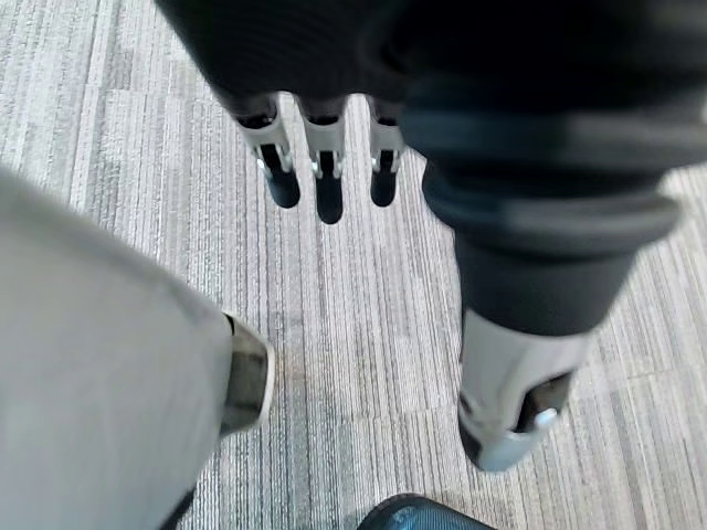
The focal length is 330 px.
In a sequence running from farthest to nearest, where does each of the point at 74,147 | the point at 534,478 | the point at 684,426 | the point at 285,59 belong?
the point at 684,426 > the point at 534,478 > the point at 74,147 > the point at 285,59

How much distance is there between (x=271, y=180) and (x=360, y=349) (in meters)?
0.363

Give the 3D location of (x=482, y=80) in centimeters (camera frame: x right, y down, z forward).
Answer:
(1.6, -2.6, 4.5)

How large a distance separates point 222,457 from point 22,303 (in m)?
0.390

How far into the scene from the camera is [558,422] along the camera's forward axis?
58.2cm

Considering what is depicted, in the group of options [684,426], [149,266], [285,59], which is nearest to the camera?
[285,59]

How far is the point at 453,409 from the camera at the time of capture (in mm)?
514

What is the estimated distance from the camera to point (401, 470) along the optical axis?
460 millimetres

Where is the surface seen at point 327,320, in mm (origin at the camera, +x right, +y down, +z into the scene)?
(-53, 64, 472)

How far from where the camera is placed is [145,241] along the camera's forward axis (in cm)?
41.3

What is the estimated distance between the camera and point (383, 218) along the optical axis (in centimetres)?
55.2

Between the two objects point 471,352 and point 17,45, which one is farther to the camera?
point 17,45

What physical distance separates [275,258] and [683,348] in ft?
3.036

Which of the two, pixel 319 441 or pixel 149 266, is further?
pixel 319 441

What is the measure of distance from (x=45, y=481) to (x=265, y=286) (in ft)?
1.281

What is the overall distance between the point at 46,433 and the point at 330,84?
9.4 cm

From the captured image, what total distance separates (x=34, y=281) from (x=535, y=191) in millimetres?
101

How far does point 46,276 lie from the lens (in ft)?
0.251

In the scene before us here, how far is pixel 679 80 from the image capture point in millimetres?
39

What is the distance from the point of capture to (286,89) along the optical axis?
0.071 m

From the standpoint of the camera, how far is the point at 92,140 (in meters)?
0.418

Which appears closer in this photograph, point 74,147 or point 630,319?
point 74,147

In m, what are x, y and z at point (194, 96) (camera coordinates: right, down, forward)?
(-0.245, -0.257, 0.482)
